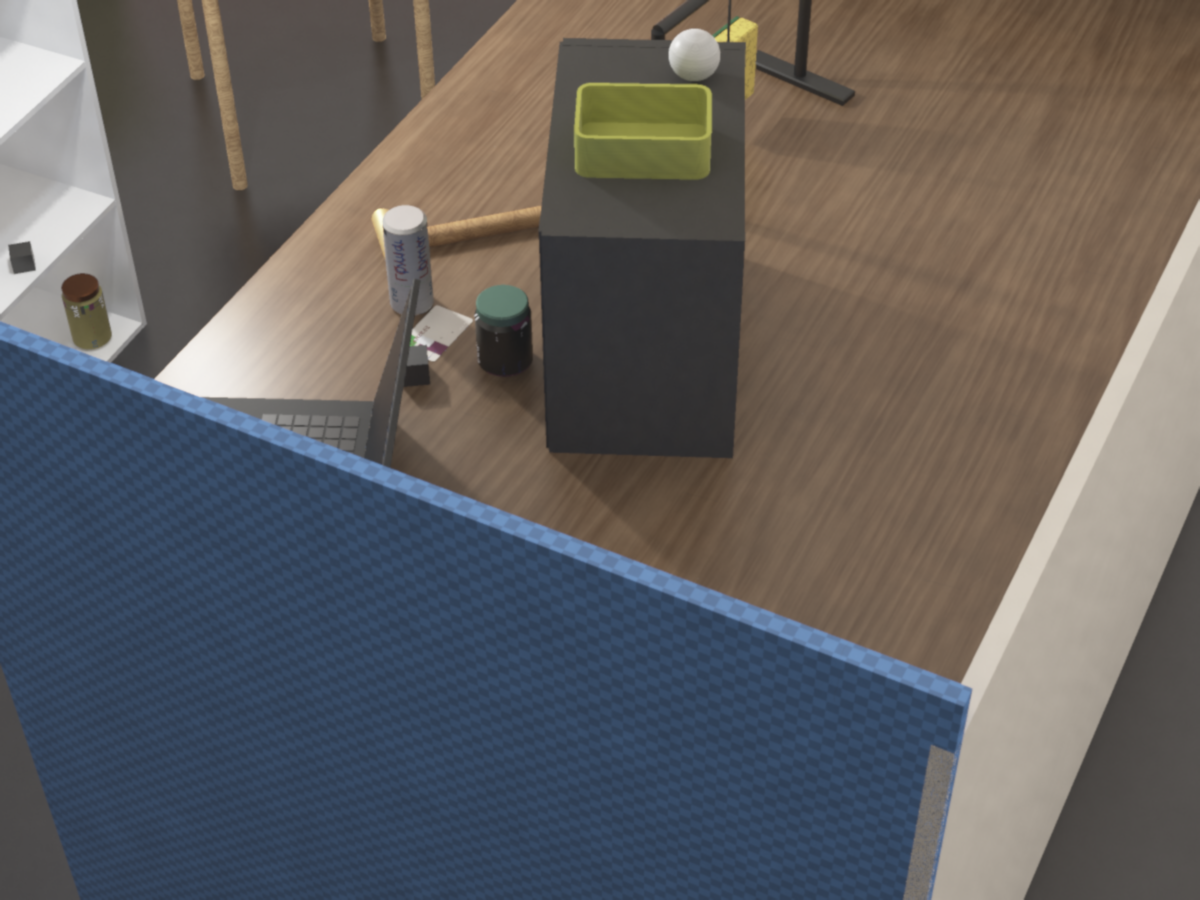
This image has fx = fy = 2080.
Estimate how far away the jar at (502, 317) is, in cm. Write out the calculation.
Physical size ≈ 10.6 cm
Endpoints: (501, 285), (505, 376)
Apparent size = √((505 - 501)² + (376 - 285)²) = 91 px
Depth = focal length · physical size / apparent size = 2080 · 10.6 / 91 = 242.3 cm
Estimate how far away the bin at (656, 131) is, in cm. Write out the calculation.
Physical size ≈ 14.7 cm
Endpoints: (574, 130), (710, 132)
Apparent size = √((710 - 574)² + (132 - 130)²) = 136 px
Depth = focal length · physical size / apparent size = 2080 · 14.7 / 136 = 224.8 cm
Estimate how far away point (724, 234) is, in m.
2.121
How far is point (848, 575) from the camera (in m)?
2.216
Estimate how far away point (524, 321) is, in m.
2.387
